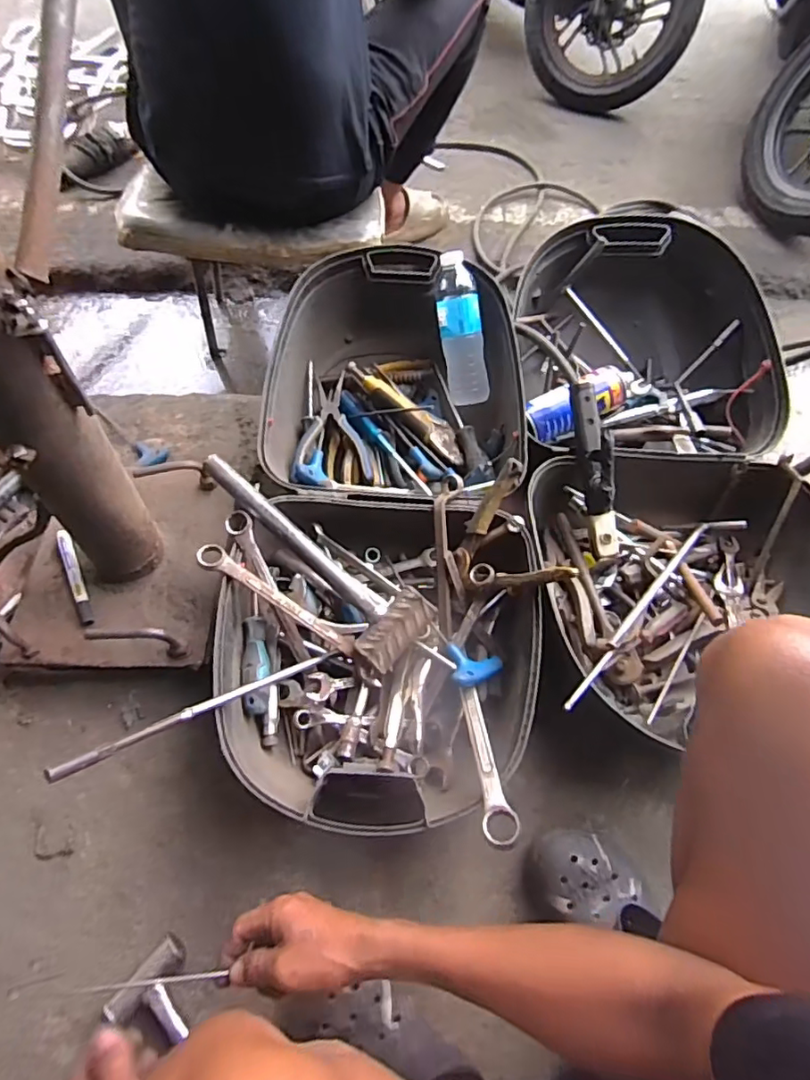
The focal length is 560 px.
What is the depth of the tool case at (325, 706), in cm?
66.7
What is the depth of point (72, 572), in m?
0.70
